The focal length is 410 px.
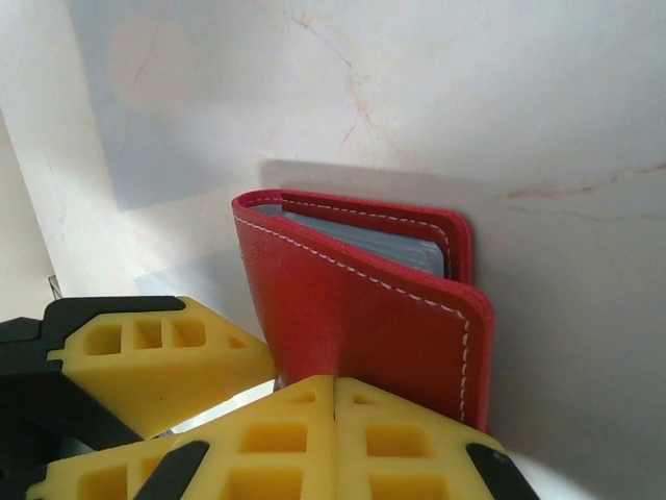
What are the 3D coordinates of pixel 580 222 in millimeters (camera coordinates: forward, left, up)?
(65, -40, 4)

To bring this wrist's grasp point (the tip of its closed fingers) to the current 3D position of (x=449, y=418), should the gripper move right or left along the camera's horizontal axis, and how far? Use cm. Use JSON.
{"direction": "right", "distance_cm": 2.0}

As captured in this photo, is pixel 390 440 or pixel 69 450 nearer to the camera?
pixel 390 440

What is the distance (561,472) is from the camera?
8.0 cm

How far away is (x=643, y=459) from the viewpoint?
68mm

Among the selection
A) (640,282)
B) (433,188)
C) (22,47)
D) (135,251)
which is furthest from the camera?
(22,47)

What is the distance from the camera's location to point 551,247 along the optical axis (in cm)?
7.0

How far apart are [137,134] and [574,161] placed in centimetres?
18.8

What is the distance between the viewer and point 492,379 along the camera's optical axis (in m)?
0.09

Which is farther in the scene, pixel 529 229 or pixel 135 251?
pixel 135 251

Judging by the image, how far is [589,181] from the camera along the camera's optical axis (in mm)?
63

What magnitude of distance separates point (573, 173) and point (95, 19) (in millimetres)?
217

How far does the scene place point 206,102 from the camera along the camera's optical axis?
0.454ft

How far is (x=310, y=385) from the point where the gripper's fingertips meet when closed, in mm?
13

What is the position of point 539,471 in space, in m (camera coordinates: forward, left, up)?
(0.084, -0.043, -0.046)

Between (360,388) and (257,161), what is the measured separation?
0.08 m

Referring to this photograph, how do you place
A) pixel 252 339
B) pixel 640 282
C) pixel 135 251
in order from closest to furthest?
1. pixel 640 282
2. pixel 252 339
3. pixel 135 251

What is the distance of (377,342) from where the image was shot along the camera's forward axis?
0.08 m

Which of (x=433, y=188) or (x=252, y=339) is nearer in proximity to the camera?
(x=433, y=188)

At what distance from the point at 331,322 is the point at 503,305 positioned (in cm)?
3.6

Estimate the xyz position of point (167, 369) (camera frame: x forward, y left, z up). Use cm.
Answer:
(12.1, 4.9, -3.5)

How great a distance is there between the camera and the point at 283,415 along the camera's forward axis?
7.2 cm

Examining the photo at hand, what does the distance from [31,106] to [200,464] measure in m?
0.42

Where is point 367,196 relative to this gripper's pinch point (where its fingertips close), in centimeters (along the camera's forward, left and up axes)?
(0.3, -0.7, 4.6)

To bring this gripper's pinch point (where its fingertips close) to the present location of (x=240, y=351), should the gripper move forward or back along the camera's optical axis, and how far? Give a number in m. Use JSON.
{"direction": "forward", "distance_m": 0.035}

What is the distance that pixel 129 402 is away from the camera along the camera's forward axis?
0.419ft

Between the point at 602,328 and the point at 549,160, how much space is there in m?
0.03
